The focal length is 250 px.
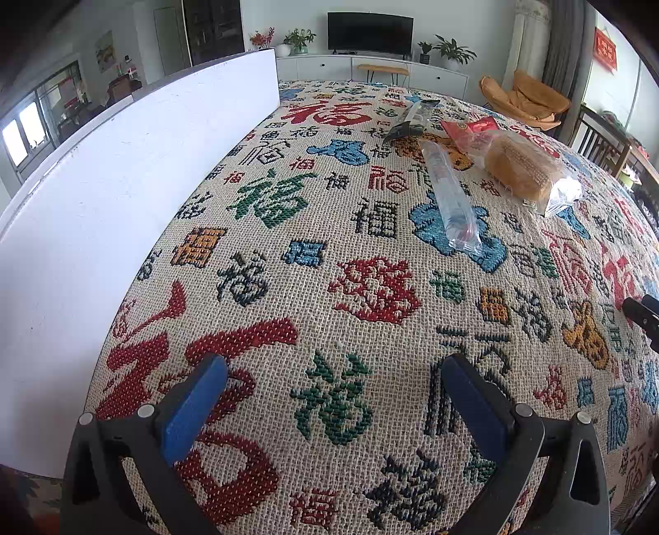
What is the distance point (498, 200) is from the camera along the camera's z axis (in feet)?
0.59

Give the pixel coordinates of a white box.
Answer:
[103,198]

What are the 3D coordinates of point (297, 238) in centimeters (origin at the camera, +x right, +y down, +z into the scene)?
(-2.2, -2.7, 15.0)

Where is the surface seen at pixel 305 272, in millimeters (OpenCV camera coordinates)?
(-15, -6, 136)

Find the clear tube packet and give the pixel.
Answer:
(451,198)

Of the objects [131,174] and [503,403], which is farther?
[131,174]

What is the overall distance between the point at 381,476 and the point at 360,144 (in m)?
0.26

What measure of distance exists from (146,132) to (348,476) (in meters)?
0.22

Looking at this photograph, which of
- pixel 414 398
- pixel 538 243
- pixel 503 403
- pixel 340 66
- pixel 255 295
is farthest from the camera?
pixel 340 66

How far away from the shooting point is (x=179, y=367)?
105 millimetres

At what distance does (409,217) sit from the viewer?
6.39 inches

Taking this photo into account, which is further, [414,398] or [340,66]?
[340,66]

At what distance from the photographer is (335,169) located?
0.19m

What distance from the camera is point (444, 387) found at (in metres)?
0.10

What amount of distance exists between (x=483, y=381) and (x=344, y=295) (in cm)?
7.8

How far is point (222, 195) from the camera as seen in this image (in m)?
0.18

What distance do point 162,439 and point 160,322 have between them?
0.09 m

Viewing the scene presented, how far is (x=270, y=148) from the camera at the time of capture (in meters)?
0.22

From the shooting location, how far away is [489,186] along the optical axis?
0.633ft
